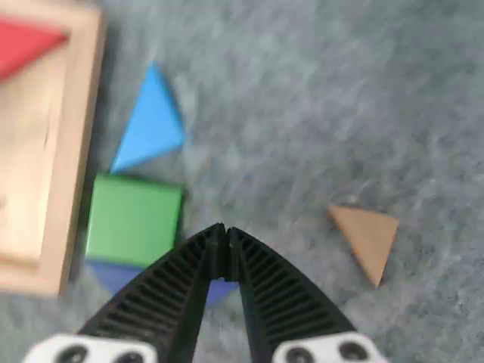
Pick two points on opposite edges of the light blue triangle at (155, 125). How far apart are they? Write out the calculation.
Real size ≈ 2.3 cm
Opposite edges: (130, 116), (184, 136)
Size in the image = √((184 - 130)² + (136 - 116)²) = 58 px
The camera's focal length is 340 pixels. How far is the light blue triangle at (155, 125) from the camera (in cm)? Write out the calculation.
Depth = focal length · real size / size in the image = 340 · 2.3 / 58 = 13.5 cm
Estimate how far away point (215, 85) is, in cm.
14.7
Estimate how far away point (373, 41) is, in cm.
15.0
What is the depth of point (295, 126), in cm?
15.3
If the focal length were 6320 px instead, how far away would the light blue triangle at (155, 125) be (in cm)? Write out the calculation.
Depth = focal length · real size / size in the image = 6320 · 2.3 / 58 = 250.6 cm
